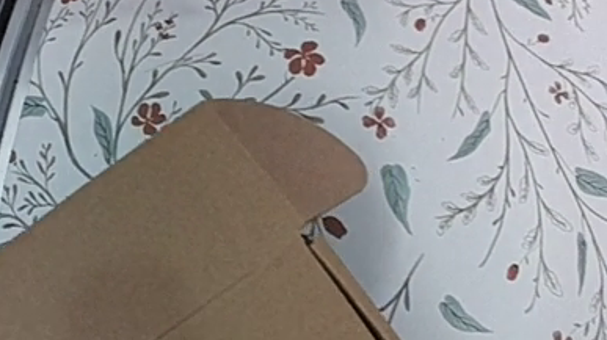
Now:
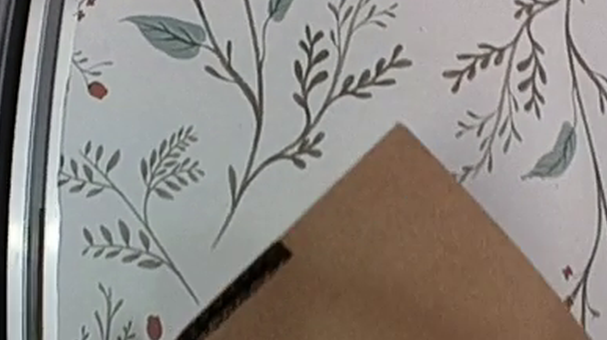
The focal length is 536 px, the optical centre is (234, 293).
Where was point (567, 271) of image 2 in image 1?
out of view
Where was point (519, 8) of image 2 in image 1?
hidden
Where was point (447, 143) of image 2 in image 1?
out of view
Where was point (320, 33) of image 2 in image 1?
hidden
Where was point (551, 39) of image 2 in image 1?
out of view
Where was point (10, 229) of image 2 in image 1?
out of view
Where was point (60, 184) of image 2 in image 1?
out of view
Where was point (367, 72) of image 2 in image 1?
out of view
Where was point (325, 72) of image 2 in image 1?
out of view
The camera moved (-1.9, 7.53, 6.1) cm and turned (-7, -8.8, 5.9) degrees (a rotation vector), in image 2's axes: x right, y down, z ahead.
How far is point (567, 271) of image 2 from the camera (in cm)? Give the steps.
Match in image 1: out of view, so can't triangulate
Depth ~ 15.0 cm
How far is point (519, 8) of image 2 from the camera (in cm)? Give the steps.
Match in image 1: hidden, so can't triangulate
Depth ~ 14.9 cm
